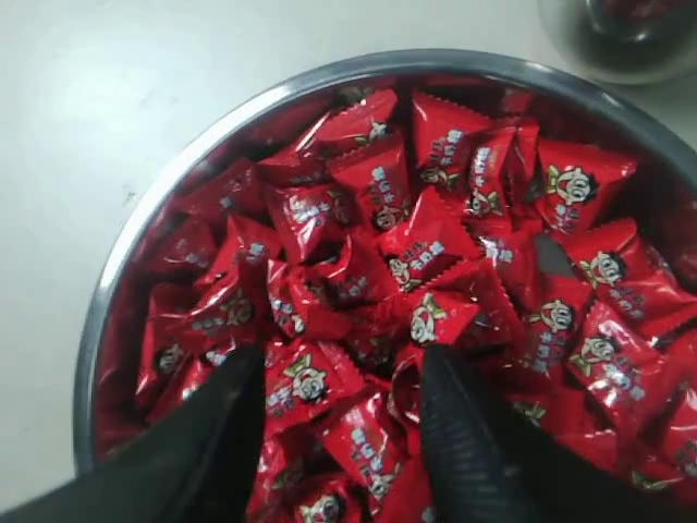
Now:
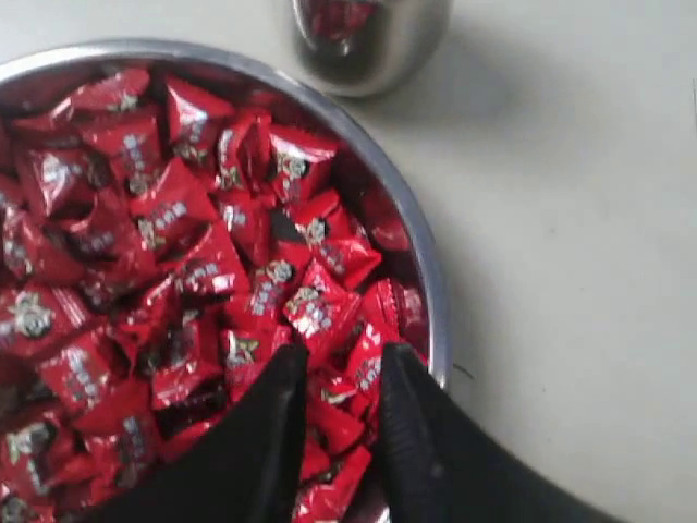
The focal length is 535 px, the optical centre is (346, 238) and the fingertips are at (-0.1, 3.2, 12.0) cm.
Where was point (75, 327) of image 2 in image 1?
[349, 389]
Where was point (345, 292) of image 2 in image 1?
[650, 346]
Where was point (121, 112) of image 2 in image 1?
[368, 142]
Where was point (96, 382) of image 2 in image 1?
[380, 457]
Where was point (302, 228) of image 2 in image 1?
[583, 263]
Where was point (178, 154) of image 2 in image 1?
[425, 179]
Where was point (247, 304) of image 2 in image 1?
[525, 360]
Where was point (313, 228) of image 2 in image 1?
[600, 264]
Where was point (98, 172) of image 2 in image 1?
[343, 207]
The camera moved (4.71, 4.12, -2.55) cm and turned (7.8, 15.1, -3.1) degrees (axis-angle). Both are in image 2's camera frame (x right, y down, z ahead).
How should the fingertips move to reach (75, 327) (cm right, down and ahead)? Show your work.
Match in image 1: (349, 389)
Lens distortion: small
Without the rotation = (349, 389) rotated by (-7.8, -15.1, 3.1) degrees = (190, 475)
Disparity in y = 475 - 327 = 148 px
Pixels from centre = 475 - 238 = 237 px
Depth = (focal length * move down - pixels from centre * move ahead) / disparity = (535 * 4.12 - 237 * (-2.55)) / 148 = (2204.2 - (-604.35)) / 148 = 2808.55 / 148 = 19.0 cm
Right of the camera = (x - centre x) * depth / focal length = (75 - 346) * 19.0 / 535 = -9.6 cm
Down from the camera = (y - centre y) * depth / focal length = (327 - 238) * 19.0 / 535 = 3.2 cm
Offset = (right, down, depth) - fingertips = (-9.6, 3.2, 19.0) - (-0.1, 3.2, 12.0) = (-9.5, 0.0, 7.0) cm
Would closing now pinch that exact spot? no
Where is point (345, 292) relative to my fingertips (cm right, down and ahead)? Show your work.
Match in image 1: (650, 346)
Lens distortion: small
Without the rotation = (650, 346) rotated by (-7.8, -15.1, 3.1) degrees = (484, 421)
Disparity in x = 484 - 345 = 139 px
Pixels from centre = 484 - 346 = 138 px
Depth = (focal length * move right - pixels from centre * move ahead) / disparity = (535 * 4.71 - 138 * (-2.55)) / 139 = (2519.85 - (-351.9)) / 139 = 2871.75 / 139 = 20.7 cm
Right of the camera = (x - centre x) * depth / focal length = (345 - 346) * 20.7 / 535 = 0.0 cm
Down from the camera = (y - centre y) * depth / focal length = (292 - 238) * 20.7 / 535 = 2.1 cm
Offset = (right, down, depth) - fingertips = (0.0, 2.1, 20.7) - (-0.1, 3.2, 12.0) = (0.1, -1.1, 8.7) cm
Would closing now pinch that exact spot? no
